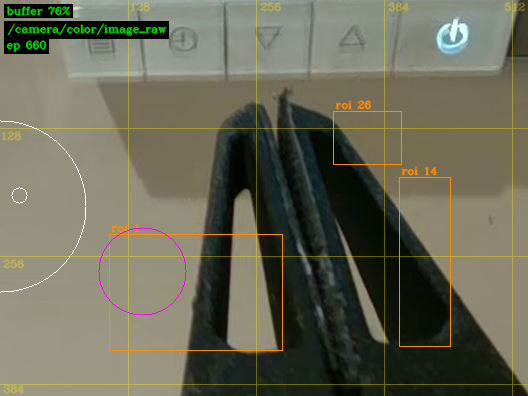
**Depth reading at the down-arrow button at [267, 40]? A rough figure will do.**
5 inches.

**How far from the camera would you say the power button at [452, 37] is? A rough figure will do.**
5 inches.

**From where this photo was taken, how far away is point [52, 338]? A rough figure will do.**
8 inches.

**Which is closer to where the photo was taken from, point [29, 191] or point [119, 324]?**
Point [29, 191].

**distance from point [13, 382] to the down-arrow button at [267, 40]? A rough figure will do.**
6 inches.

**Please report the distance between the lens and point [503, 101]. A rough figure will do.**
7 inches.

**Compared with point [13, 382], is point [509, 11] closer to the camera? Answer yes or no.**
Yes.

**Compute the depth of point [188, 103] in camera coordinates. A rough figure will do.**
6 inches.

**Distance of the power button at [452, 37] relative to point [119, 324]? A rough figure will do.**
5 inches.

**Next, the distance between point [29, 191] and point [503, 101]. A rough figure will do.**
4 inches.

